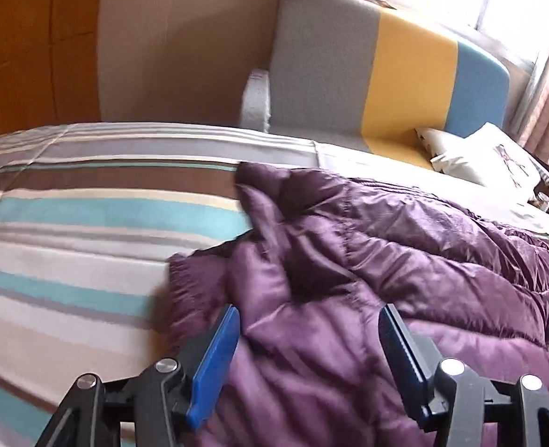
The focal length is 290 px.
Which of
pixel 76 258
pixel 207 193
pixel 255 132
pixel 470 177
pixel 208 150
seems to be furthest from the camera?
pixel 470 177

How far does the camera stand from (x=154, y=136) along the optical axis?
0.39 m

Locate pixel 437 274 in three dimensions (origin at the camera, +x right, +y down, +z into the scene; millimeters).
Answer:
(99, 31, 154)

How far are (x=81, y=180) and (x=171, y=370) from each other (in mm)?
321

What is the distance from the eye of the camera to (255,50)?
1125 millimetres

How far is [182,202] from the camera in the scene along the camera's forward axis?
0.28 metres

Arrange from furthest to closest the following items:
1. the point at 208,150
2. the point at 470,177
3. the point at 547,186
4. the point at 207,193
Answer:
the point at 547,186
the point at 470,177
the point at 208,150
the point at 207,193

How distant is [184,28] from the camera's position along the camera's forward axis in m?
1.05

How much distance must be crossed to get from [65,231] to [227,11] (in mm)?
1212

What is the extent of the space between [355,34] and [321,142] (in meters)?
0.43

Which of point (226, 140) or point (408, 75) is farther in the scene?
point (408, 75)

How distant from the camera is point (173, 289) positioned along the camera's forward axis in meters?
0.17

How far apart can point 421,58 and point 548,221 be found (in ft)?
2.62

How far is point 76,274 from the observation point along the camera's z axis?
199 millimetres

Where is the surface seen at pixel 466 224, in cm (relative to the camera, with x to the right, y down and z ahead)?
(15.2, -0.1, 19.4)

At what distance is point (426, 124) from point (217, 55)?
95.0cm

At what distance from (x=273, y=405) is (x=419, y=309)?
9.4 cm

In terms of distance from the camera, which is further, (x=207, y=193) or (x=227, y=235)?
(x=207, y=193)

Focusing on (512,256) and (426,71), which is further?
(426,71)

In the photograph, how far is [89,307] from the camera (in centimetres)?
17.9

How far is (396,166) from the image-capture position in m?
0.41

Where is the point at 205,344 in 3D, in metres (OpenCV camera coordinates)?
(-0.023, 0.039, 0.087)

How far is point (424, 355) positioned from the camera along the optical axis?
2.89 inches
